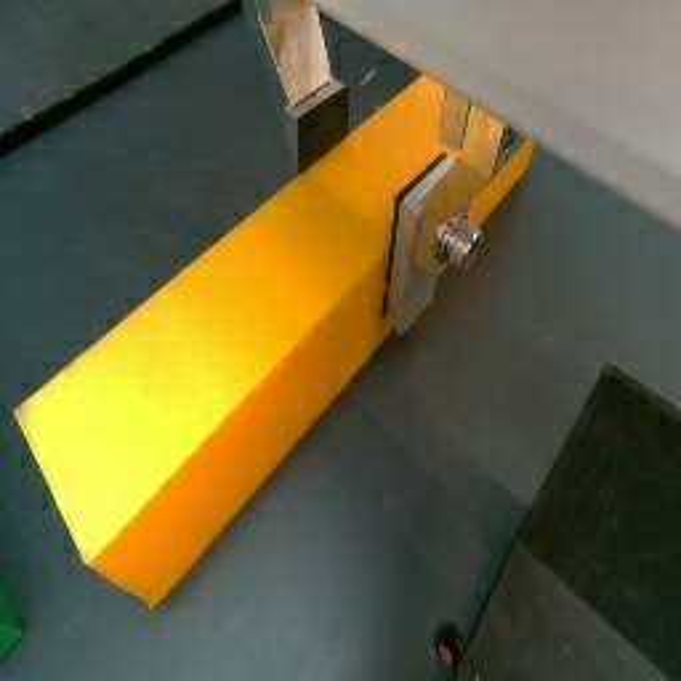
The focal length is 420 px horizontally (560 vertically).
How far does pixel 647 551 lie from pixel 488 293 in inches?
3.27

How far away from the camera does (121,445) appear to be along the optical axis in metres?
0.089

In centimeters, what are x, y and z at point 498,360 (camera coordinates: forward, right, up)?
(14.4, 5.8, -0.4)

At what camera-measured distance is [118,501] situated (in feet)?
0.275

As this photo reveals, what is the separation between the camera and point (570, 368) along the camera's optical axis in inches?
5.57

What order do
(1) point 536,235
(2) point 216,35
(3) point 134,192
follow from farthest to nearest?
(2) point 216,35 → (3) point 134,192 → (1) point 536,235

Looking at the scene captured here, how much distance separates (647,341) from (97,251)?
21.9 centimetres

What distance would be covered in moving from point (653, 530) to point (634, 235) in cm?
11.5

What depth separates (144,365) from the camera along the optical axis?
9.8cm

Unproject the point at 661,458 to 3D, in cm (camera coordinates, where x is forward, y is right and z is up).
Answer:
(9.1, 7.3, -1.9)

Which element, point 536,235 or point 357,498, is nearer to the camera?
point 357,498

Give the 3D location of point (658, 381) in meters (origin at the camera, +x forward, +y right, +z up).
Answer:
(0.138, 0.109, -0.010)

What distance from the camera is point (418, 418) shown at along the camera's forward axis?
0.443ft

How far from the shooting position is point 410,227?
10.8cm

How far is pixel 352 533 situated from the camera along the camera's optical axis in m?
0.119

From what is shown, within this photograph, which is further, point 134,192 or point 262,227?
point 134,192

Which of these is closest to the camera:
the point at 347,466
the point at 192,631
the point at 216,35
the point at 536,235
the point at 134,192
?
the point at 192,631

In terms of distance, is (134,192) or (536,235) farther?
(134,192)

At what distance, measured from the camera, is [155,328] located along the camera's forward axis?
10.3cm

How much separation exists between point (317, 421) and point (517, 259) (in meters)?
0.096

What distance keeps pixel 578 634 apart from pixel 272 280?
0.327ft

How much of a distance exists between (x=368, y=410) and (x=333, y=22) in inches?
9.04

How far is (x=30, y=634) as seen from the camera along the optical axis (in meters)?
0.109
